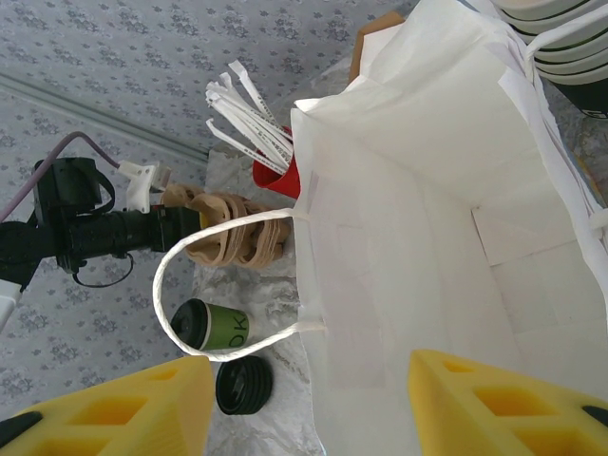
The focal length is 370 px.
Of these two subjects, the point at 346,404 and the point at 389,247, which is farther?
the point at 389,247

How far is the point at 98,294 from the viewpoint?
0.804 meters

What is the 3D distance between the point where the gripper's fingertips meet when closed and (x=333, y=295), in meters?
0.115

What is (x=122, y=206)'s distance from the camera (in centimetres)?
87.2

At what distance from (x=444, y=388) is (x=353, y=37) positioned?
67.5cm

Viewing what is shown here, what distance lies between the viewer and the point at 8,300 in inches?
15.72

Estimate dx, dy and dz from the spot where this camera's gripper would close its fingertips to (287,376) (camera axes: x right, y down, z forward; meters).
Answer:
(-0.029, 0.194, 0.480)

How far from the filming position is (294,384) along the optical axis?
1.829 ft

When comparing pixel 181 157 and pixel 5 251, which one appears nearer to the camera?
pixel 5 251

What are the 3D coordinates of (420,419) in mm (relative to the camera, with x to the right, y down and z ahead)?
(27, 45, 86)

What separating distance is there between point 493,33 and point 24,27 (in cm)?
79.8

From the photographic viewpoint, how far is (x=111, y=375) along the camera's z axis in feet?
2.591

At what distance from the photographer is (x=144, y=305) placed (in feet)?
2.843

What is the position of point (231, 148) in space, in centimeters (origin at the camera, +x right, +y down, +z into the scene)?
(-17.9, -19.4, 90.0)

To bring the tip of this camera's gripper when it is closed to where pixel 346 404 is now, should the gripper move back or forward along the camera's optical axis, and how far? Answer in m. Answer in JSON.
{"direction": "forward", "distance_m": 0.090}

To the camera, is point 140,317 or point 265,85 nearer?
point 265,85

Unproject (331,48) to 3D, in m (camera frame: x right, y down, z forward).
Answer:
(0.046, -0.323, 0.664)

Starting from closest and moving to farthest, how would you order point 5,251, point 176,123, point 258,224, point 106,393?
point 106,393, point 5,251, point 258,224, point 176,123

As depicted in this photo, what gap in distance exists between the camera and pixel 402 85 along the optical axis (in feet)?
0.745

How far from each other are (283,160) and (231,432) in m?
0.478

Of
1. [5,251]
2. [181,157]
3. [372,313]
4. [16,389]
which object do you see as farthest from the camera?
[181,157]

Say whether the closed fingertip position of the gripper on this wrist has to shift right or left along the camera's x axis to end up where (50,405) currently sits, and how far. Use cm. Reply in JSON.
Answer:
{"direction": "left", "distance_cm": 4.8}

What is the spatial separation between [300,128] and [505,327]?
27.5 cm

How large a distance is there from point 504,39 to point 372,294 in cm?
14.7

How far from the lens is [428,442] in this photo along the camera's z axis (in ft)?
0.264

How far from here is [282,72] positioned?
72.7 cm

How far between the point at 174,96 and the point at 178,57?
0.127 meters
